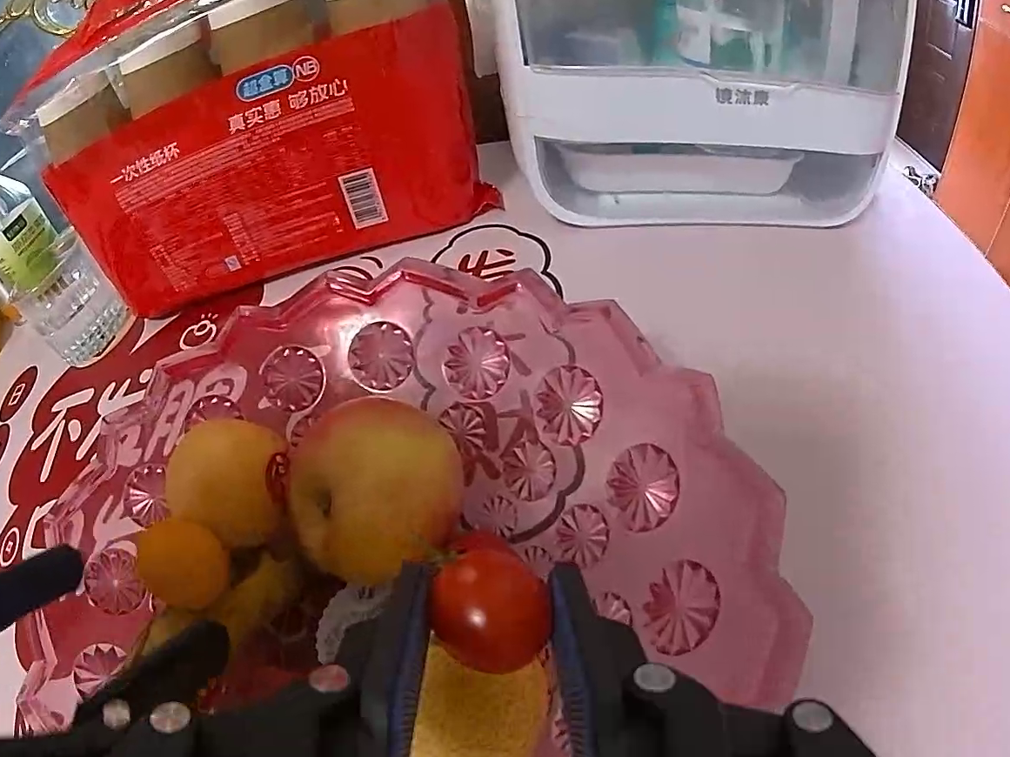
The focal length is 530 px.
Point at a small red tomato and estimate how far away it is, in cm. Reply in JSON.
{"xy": [488, 607], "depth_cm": 10.5}
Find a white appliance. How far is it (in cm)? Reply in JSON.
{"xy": [705, 10], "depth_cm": 19.7}
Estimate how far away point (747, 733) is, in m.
0.067
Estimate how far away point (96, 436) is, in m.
0.295
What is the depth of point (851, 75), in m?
0.199
